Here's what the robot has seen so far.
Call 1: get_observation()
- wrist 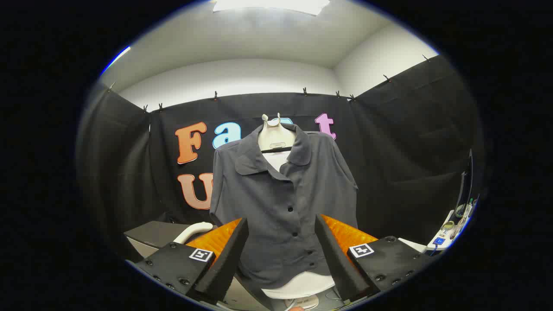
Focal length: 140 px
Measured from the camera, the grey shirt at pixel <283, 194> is 15.6 inches away.
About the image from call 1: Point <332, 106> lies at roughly 47.6 inches from the camera.
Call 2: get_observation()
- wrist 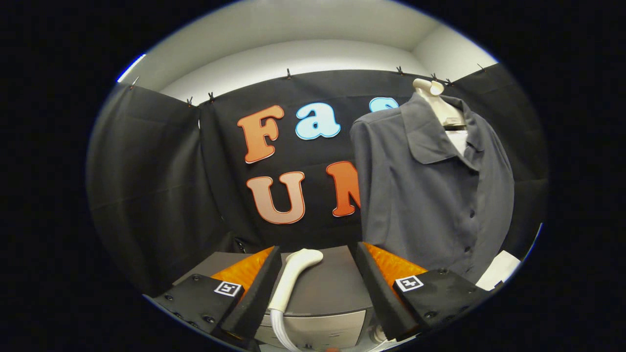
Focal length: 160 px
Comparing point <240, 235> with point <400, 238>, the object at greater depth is point <240, 235>.
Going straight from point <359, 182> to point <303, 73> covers 38.1 inches.
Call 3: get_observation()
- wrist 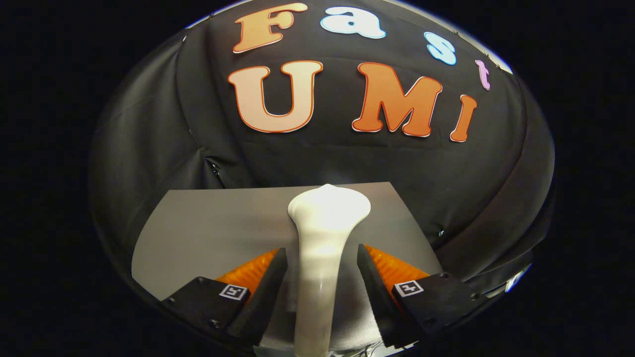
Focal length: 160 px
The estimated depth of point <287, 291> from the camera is 5.7 inches.
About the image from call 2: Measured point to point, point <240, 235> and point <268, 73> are 50.6 inches apart.
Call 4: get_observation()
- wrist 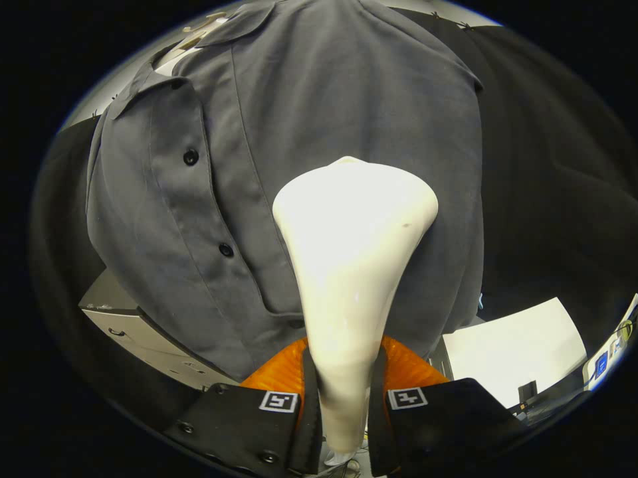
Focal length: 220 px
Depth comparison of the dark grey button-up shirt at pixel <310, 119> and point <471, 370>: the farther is point <471, 370>.
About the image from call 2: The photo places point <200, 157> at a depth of 32.8 inches.
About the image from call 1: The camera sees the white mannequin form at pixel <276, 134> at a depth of 17.9 inches.
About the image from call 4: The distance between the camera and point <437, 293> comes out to 6.8 inches.
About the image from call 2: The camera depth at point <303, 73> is 31.2 inches.
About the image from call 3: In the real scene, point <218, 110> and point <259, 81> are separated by 9.6 inches, point to point.
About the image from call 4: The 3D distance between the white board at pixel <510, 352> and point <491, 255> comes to 27.8 inches.
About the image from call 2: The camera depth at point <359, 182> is 10.5 inches.
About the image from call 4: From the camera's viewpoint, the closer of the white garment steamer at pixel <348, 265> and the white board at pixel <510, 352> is the white garment steamer.
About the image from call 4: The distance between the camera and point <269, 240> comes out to 7.1 inches.
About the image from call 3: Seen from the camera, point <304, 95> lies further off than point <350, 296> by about 13.5 inches.
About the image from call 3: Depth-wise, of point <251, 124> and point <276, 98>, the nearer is point <276, 98>.
